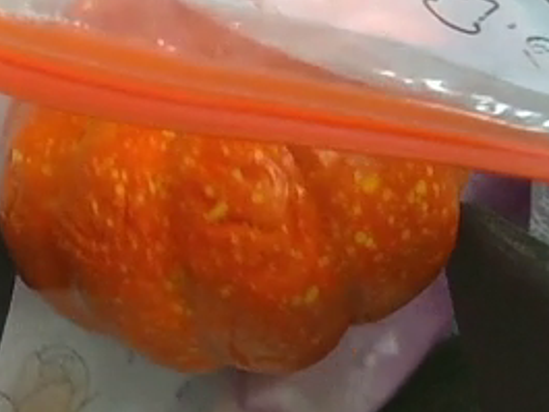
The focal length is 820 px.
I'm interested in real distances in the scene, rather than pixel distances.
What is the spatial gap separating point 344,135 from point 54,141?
4.3cm

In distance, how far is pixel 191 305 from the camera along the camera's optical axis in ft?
0.39

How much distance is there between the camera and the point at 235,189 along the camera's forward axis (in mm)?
112

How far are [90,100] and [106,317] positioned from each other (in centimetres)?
3.9

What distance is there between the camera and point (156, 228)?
0.12 m

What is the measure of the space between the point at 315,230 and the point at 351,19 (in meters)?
0.03

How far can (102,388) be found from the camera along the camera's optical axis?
0.18m

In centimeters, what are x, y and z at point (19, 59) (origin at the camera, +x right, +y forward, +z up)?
(-3.1, 9.6, 1.8)

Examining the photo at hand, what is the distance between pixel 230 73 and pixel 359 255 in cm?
3.4

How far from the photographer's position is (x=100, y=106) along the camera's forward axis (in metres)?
0.10

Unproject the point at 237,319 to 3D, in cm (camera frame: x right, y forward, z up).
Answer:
(-0.5, 11.9, -1.6)

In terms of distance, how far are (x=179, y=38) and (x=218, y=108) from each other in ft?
0.06

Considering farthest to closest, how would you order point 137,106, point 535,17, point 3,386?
point 3,386 > point 535,17 > point 137,106

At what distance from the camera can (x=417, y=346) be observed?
0.16 metres

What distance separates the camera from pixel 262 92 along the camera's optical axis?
10.3cm

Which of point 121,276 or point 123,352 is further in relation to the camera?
point 123,352

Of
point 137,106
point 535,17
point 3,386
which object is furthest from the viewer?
point 3,386

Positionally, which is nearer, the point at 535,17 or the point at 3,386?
the point at 535,17

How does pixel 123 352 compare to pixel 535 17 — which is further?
pixel 123 352

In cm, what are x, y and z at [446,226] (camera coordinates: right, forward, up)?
(2.6, 12.7, -0.3)

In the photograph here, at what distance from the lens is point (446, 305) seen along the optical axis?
159 mm

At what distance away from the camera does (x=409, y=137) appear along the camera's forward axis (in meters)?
0.10
